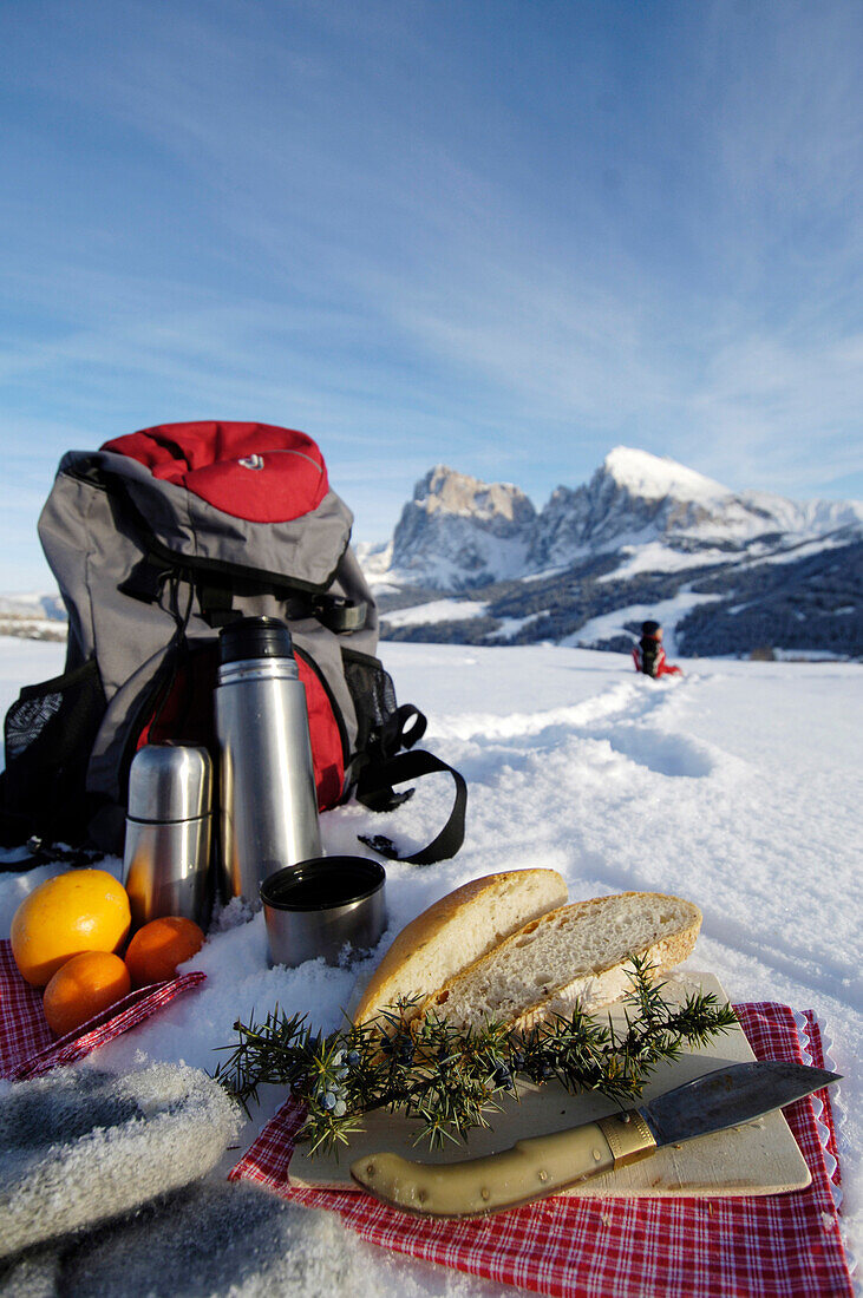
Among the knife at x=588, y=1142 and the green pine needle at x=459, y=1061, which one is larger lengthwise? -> green pine needle
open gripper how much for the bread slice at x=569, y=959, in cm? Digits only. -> 6.7
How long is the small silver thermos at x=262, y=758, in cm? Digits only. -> 23.5
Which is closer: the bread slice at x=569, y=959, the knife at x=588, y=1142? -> knife
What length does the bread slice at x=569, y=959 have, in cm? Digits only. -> 18.6
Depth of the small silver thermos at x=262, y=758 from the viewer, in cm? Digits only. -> 62.0
